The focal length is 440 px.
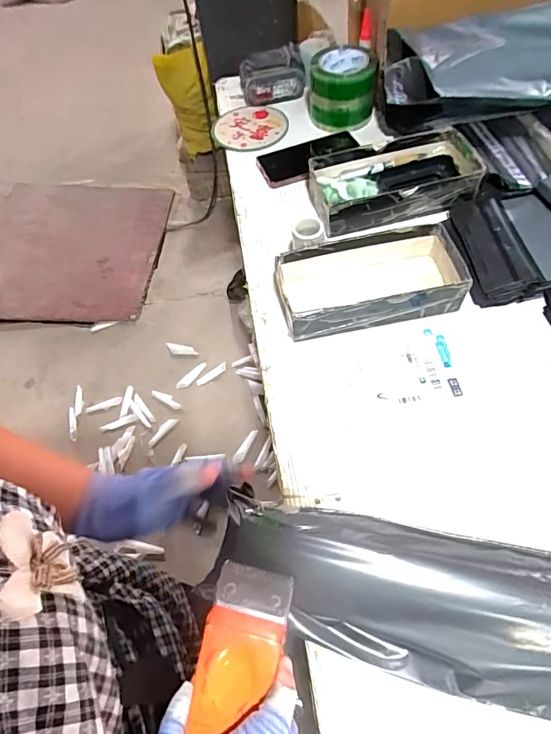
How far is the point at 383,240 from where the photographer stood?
0.559m

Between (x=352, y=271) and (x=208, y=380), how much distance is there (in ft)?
3.166

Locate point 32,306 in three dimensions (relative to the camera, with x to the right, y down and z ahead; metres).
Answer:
(-0.910, -0.228, 1.634)

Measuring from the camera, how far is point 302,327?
510 mm

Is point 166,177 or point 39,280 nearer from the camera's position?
point 39,280

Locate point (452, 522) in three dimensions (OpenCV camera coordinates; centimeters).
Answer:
(17.0, 15.0, 41.9)

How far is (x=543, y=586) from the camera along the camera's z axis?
0.336 meters

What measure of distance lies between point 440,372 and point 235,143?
0.535 meters

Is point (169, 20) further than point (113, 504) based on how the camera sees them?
Yes

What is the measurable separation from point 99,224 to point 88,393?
0.760 meters

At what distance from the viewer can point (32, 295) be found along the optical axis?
64.77 inches

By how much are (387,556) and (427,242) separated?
39.5 cm

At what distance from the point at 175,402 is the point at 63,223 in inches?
37.59

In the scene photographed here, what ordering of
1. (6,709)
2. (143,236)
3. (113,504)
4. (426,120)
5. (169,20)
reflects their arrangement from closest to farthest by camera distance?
(6,709), (113,504), (426,120), (143,236), (169,20)

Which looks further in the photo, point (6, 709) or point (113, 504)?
point (113, 504)

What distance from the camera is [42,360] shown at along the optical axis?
1578 mm

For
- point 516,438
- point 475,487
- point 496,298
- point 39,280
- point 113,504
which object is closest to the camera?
point 113,504

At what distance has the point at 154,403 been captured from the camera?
1456mm

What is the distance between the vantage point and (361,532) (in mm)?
365

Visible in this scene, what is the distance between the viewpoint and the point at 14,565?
191 mm

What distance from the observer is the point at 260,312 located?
0.572 meters

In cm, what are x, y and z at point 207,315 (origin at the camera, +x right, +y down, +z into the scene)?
(-24.4, -18.5, 157.8)

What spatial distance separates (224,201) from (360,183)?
138.4 centimetres
